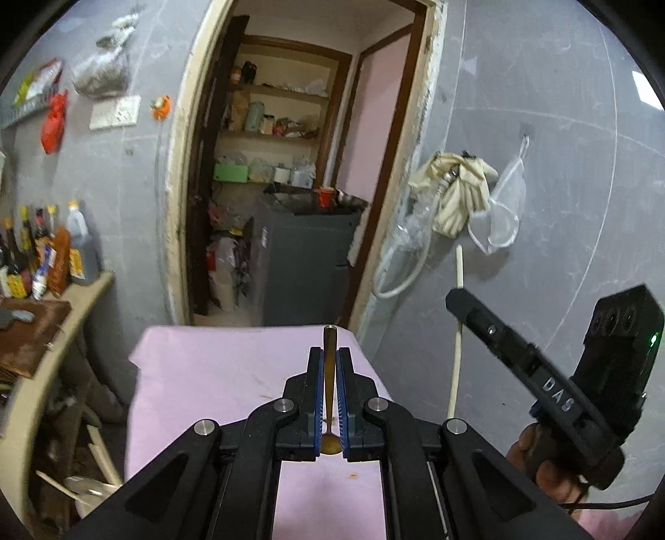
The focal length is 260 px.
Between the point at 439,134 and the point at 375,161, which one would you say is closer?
the point at 439,134

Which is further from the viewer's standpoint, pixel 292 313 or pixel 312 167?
pixel 312 167

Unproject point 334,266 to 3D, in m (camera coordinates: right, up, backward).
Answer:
(0.031, 0.121, -1.328)

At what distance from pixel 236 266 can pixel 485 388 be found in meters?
1.606

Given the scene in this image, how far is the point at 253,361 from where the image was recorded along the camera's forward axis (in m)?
0.496

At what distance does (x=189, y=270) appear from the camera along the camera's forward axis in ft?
2.808

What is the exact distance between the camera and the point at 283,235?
114.3cm

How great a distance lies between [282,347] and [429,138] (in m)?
0.805

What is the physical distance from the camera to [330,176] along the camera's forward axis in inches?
70.36

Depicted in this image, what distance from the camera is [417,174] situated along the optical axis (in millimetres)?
727

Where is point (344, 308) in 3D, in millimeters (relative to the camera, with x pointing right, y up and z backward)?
(75, -86, -1175)

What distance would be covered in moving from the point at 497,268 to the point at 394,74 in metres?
1.189

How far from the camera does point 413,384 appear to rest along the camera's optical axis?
89.0 cm

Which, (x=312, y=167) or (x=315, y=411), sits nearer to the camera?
(x=315, y=411)

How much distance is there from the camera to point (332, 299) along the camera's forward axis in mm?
1427

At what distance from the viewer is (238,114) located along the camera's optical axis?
4.798 ft

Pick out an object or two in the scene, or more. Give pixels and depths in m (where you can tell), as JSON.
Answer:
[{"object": "slim brass-coloured metal spoon", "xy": [329, 374]}, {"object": "pink cloth-covered table", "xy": [208, 374], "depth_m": 0.434}]

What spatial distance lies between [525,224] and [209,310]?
1877 mm
